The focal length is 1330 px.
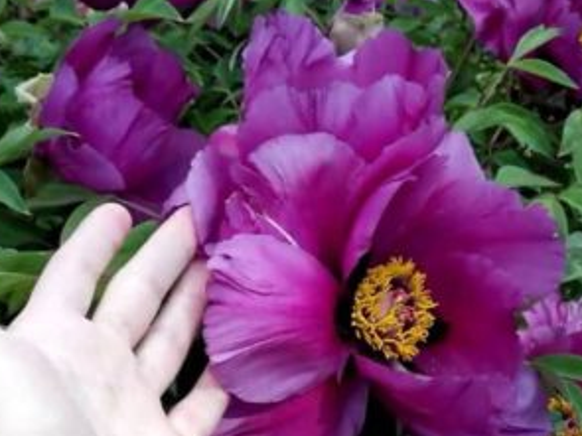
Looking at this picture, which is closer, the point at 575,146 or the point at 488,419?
the point at 488,419

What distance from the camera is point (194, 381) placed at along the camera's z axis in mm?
857

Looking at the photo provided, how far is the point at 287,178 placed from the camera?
77 cm

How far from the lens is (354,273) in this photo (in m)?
0.81

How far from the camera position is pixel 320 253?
795mm

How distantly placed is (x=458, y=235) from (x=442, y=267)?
22 millimetres

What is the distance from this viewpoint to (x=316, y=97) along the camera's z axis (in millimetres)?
797

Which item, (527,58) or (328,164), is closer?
(328,164)

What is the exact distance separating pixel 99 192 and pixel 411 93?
0.22m

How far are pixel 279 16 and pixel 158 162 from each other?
0.13 m

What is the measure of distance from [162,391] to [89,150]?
159 millimetres

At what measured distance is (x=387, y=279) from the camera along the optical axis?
0.79 m

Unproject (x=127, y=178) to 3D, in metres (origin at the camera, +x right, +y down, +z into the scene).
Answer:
(-0.11, -0.03, 0.88)

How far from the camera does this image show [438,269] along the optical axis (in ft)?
2.60

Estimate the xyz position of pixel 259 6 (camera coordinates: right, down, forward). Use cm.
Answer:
(-2, -17, 106)

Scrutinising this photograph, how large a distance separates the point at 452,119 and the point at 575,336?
214 millimetres

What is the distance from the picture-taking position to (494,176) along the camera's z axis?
0.96 meters

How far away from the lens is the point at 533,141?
0.92 meters

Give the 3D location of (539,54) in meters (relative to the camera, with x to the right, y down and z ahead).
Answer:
(0.18, -0.12, 0.97)

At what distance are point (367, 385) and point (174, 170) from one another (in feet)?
0.71

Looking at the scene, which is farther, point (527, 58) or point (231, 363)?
point (527, 58)
